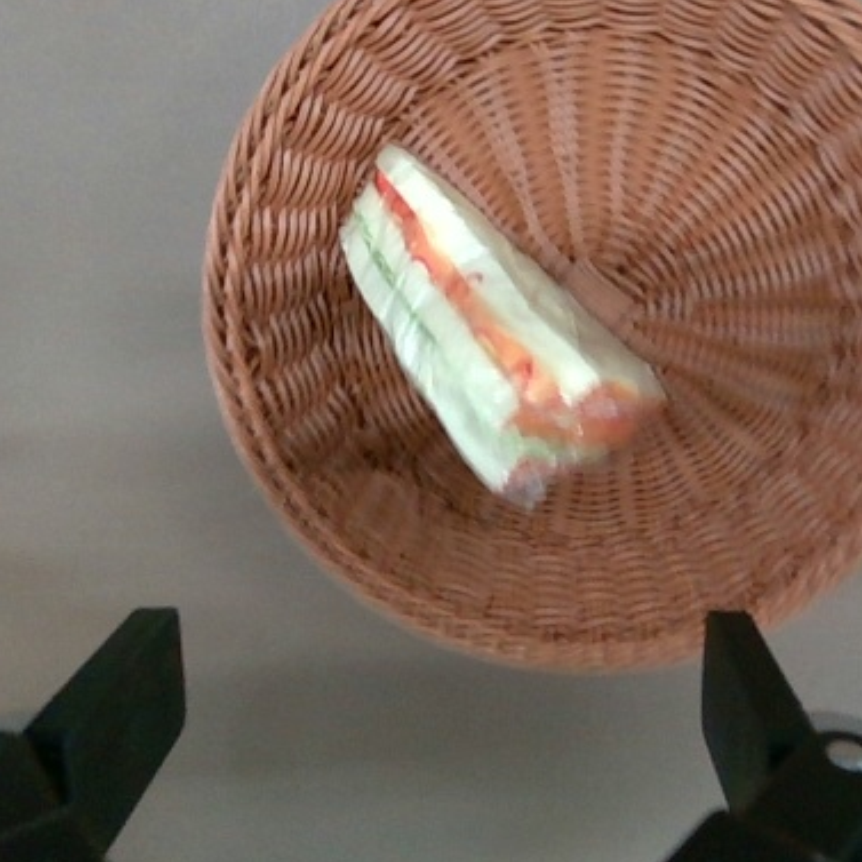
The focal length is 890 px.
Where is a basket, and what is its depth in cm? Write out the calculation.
Position in the image: (805, 76)
Edge pixels: (328, 9), (859, 558)
Size in the image = √((859 − 328)² + (558 − 9)²) = 764 px
Real size ≈ 28.8 cm
Depth = focal length × real size ÷ size in the image = 890 × 28.8 ÷ 764 = 33.5 cm
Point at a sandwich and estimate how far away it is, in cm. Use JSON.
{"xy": [490, 330], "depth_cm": 28.5}
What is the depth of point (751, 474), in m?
0.386
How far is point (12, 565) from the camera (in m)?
0.419
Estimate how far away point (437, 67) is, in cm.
34.7
